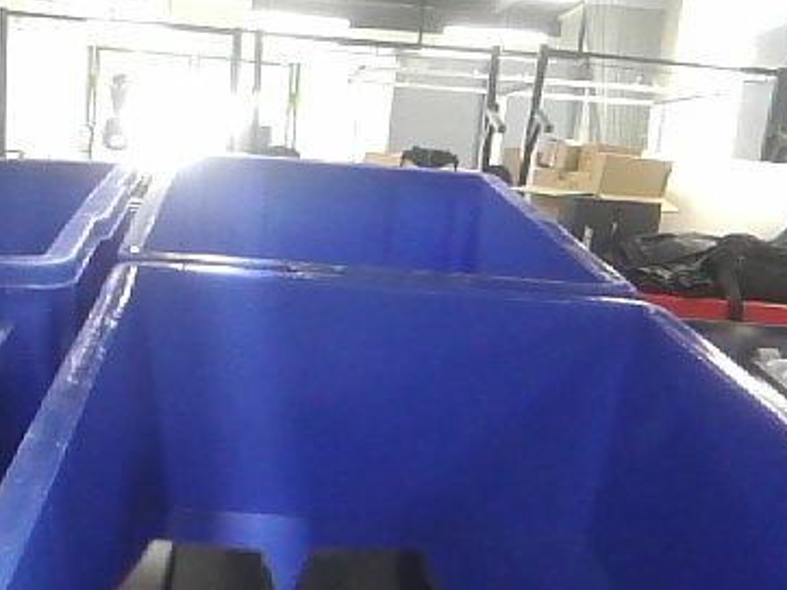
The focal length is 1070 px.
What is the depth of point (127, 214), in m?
0.79
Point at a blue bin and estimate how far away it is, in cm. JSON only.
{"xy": [242, 210], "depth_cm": 109.9}
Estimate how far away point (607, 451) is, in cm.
70.4
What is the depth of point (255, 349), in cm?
68.5
